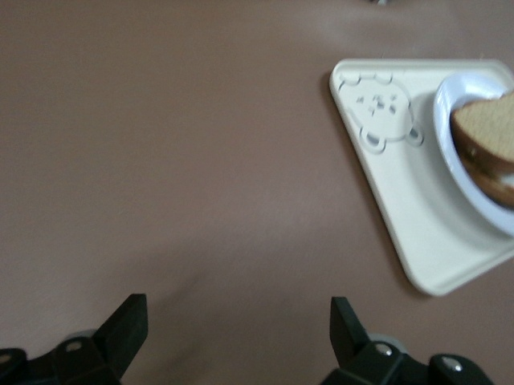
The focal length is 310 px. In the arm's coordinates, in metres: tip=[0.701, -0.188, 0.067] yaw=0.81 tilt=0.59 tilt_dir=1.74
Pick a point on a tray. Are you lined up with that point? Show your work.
Tray: pixel (401, 208)
Where the gripper would land: (209, 315)
Error right in the image ~ 0.200 m
Error up in the image ~ 0.103 m
Image right, in the arm's axes = (cos(yaw), sin(yaw)) = (cos(0.81), sin(0.81)) = (0.689, 0.724)
Image up, in the arm's axes = (-sin(yaw), cos(yaw)) = (-0.724, 0.689)
Move = error right * image right + error up * image up = 0.200 * (0.689, 0.724) + 0.103 * (-0.724, 0.689) = (0.063, 0.216) m
New position = tip + move = (0.701, -0.188) + (0.063, 0.216) = (0.764, 0.028) m
Distance to move = sqrt(0.063**2 + 0.216**2) = 0.225 m
Lined up (within 0.02 m)? 0.225 >= 0.02, so no
